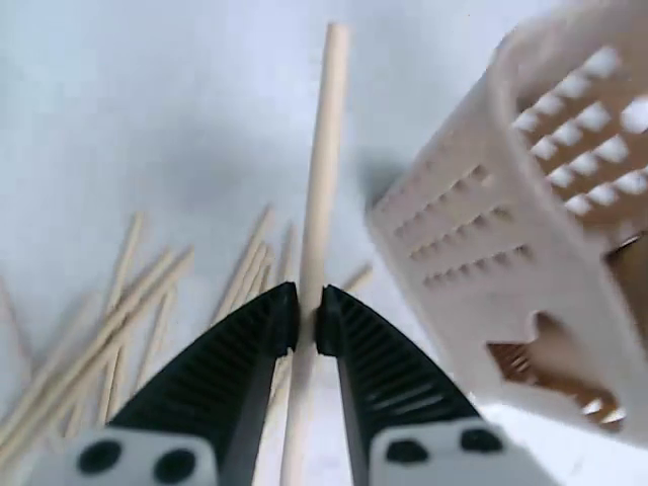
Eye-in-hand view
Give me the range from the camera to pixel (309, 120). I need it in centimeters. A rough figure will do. Maybe 28 cm.
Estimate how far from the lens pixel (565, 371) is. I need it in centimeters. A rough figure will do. It's about 18 cm away.
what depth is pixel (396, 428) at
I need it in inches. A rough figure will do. 3 in from the camera.
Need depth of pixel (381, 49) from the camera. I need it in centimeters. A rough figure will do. I'd say 30 cm.
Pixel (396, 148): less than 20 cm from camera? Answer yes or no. No.
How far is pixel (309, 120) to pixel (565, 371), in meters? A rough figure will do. About 0.19 m apart.
